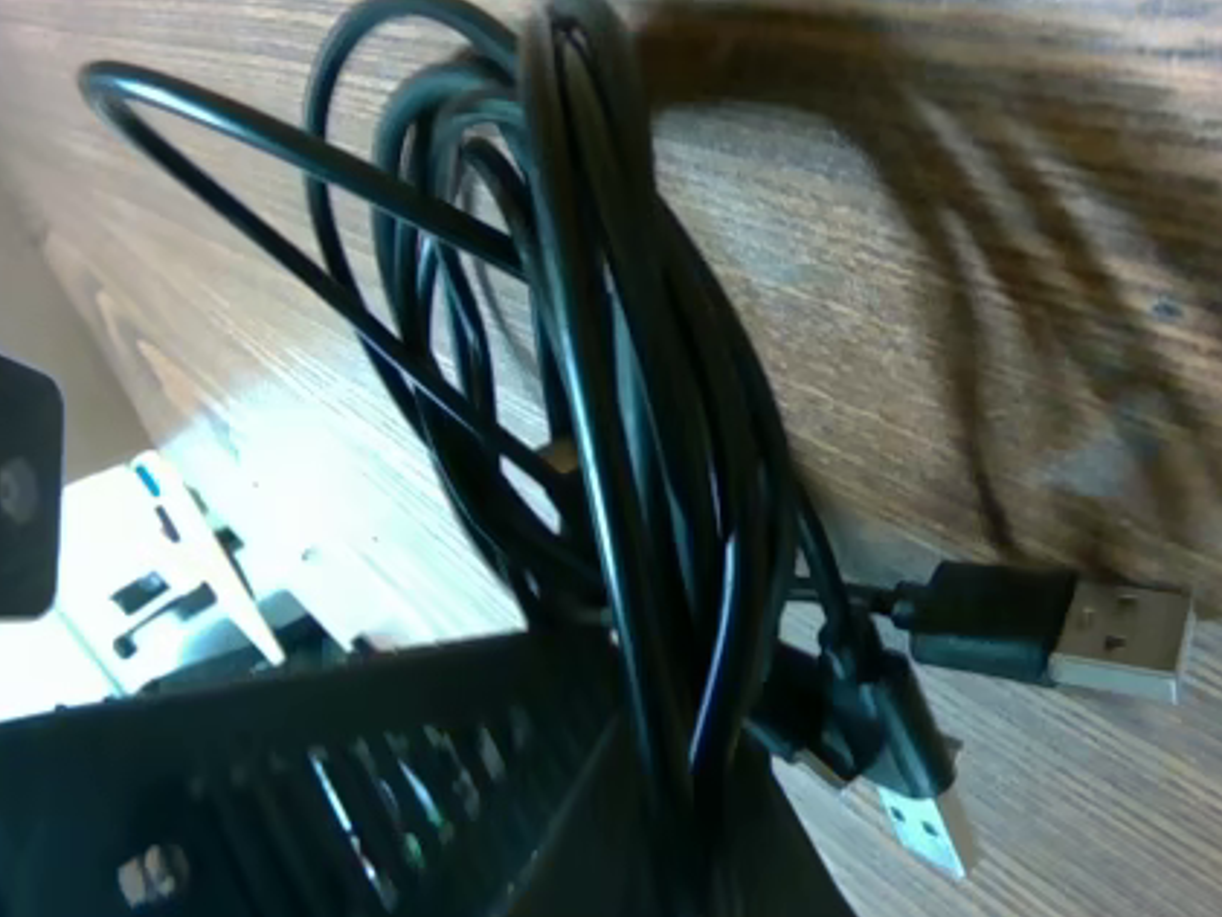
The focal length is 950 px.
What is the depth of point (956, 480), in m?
0.119
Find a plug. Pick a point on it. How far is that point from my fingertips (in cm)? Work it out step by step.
Where the fingertips would meet: at (682, 758), depth: about 9.5 cm
Plug: at (1014, 622), depth: about 10.9 cm
Ahead = object depth - fingertip depth = 10.9 - 9.5 = 1.4 cm
Right of the fingertips: about 3.8 cm
Down from the fingertips: about -1.0 cm
Distance = sqrt(ahead^2 + right^2 + down^2) = sqrt(1.4^2 + 3.8^2 + (-1.0)^2) = 4.2 cm
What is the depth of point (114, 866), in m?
0.110
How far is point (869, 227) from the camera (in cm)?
10.8
